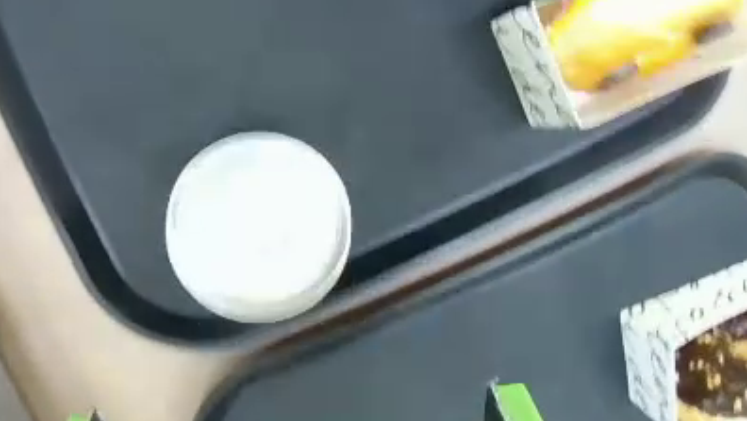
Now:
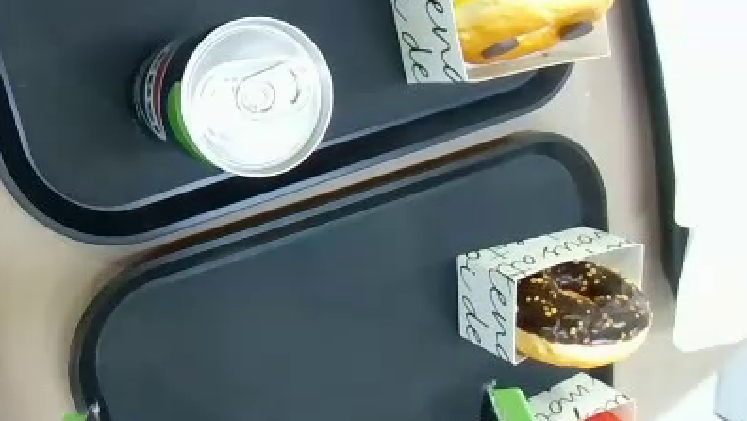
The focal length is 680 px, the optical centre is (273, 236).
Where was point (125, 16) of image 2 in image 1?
[195, 111]
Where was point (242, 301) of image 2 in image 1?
[371, 393]
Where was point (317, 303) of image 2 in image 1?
[457, 386]
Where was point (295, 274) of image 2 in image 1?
[427, 359]
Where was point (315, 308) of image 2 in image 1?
[456, 392]
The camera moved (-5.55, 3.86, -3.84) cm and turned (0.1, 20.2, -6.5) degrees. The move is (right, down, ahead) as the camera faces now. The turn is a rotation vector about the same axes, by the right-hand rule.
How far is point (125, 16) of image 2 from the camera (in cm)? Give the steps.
Same point in image 1: (195, 111)
Lens distortion: too large to triangulate
Depth by eye: about 29.3 cm
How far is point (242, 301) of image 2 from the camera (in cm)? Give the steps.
Same point in image 1: (371, 393)
Lens distortion: small
Corrected for the turn = (371, 393) rotated by (-0.1, -20.2, 6.5) degrees = (110, 393)
Disparity in x = 110 - 242 = -132 px
Pixels from centre = 110 - 273 = -163 px
Depth = (focal length * move right - pixels from centre * move ahead) / disparity = (680 * (-5.55) - (-163) * (-3.84)) / (-132) = (-3774 - 625.92) / (-132) = -4399.92 / (-132) = 33.3 cm
